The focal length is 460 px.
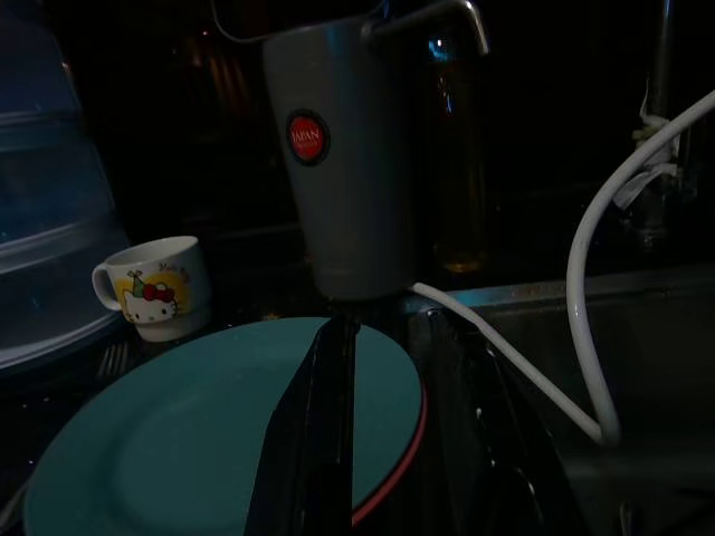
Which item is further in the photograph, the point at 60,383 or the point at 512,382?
the point at 60,383

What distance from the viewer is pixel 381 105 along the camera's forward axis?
0.39 metres

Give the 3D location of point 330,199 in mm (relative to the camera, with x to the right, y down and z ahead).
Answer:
(-29, -61, 415)

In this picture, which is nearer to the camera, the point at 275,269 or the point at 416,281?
the point at 416,281

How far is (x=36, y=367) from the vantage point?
423 mm

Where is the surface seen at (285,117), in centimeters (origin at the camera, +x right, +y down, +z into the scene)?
(-6.8, -13.2, 40.3)

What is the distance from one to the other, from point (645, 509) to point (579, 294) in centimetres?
28.8

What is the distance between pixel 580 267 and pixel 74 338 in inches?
17.81

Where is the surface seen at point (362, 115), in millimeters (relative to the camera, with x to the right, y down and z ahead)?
(0, -128, 386)

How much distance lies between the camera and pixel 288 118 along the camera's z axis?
401mm

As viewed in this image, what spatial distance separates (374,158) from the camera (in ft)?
1.32

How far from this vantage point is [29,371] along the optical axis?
41.8 centimetres

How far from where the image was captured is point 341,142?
1.286 feet

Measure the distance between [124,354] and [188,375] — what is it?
113 millimetres

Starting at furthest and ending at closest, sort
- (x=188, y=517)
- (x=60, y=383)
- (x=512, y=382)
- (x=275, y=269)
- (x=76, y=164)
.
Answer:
(x=275, y=269)
(x=76, y=164)
(x=60, y=383)
(x=188, y=517)
(x=512, y=382)

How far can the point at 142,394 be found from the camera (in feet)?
1.06

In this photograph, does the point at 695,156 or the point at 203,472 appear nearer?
the point at 203,472

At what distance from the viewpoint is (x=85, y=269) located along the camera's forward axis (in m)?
0.45

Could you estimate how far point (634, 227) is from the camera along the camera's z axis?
0.48m

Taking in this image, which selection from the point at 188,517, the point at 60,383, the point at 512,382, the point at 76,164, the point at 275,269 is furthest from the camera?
the point at 275,269

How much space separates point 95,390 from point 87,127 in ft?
0.94

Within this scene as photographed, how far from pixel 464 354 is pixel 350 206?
0.34 metres

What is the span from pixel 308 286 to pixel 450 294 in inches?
6.14
